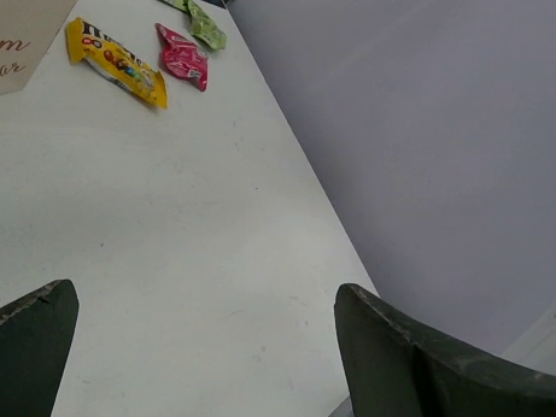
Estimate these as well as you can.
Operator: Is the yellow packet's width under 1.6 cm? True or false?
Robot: False
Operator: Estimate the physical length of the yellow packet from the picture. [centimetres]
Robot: 12.7
